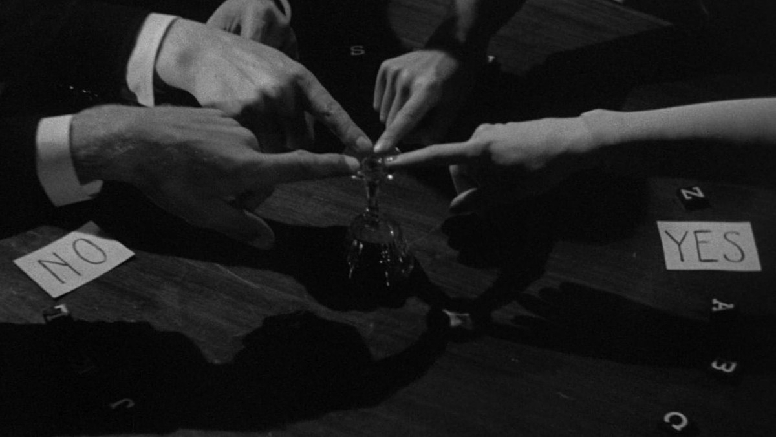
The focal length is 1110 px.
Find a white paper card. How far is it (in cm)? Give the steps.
Pixel: (73, 260)
Opposite edges: (24, 273), (123, 244)
Apparent span = √((123 − 24)² + (273 − 244)²) = 103 px
Real span ≈ 7.1 cm
Depth = focal length × real span ÷ apparent span = 1110 × 7.1 ÷ 103 = 76.5 cm
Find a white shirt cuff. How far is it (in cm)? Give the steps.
Pixel: (147, 57)
Opposite edges: (137, 101), (156, 14)
Apparent span = √((156 − 137)² + (101 − 14)²) = 89 px
Real span ≈ 6.9 cm
Depth = focal length × real span ÷ apparent span = 1110 × 6.9 ÷ 89 = 86.1 cm
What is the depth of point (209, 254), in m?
0.787
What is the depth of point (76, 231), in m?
0.795
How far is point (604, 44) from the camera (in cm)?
97.2
